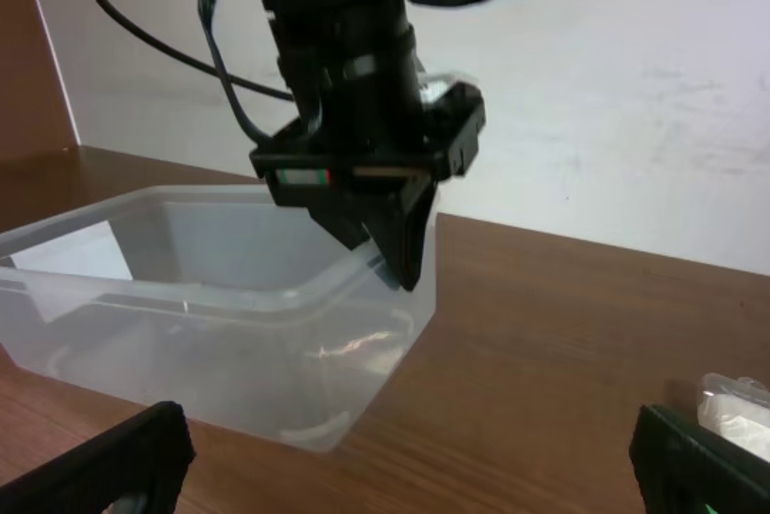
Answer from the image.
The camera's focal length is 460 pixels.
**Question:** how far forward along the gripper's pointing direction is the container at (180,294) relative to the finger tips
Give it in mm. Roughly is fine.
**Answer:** 122

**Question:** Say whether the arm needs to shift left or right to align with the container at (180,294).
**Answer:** left

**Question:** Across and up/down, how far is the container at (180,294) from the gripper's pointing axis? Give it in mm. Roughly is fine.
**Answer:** left: 110, down: 39

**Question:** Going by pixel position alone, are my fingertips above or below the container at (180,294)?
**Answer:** below

